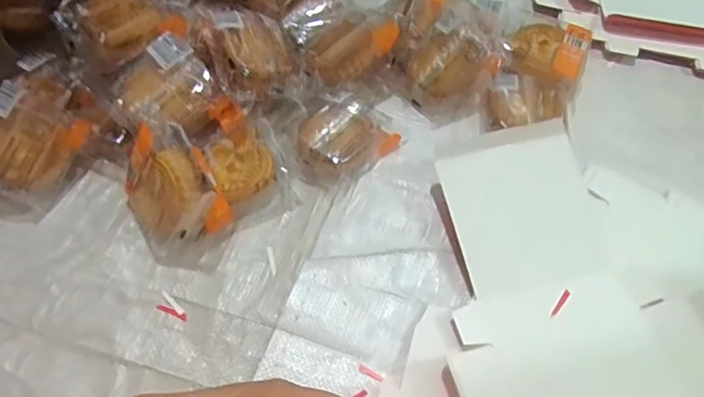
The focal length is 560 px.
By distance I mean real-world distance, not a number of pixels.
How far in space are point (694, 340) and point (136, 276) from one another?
460 millimetres

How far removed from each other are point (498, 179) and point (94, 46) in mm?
382

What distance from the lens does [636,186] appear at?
0.520 meters

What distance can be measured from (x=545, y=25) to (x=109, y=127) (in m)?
0.456

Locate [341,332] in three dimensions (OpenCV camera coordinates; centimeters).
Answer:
(-0.8, 10.9, 45.4)

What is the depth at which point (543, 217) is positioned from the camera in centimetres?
48.7

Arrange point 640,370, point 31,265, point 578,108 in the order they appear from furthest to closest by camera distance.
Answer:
point 578,108 → point 31,265 → point 640,370

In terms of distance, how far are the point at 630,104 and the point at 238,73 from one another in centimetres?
40.0

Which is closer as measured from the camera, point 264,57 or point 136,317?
point 136,317

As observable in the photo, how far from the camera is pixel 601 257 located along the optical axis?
0.474 metres

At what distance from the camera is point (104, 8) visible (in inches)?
20.07

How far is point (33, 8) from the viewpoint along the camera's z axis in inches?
22.65

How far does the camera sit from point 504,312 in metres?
0.453

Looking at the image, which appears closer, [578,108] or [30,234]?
[30,234]

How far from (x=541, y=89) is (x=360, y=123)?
0.596ft

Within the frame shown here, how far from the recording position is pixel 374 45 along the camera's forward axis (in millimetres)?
534

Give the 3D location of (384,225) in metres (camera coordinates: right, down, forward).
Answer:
(0.030, 0.024, 0.504)

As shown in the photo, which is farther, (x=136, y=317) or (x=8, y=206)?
(x=8, y=206)

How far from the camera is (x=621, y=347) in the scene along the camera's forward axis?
0.440 m

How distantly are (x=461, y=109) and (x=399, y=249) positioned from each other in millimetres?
169

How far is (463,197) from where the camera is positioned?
1.605 feet

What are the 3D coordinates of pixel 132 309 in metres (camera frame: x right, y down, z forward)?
(-0.182, 0.092, 0.462)

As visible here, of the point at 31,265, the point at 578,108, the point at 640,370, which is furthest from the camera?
the point at 578,108
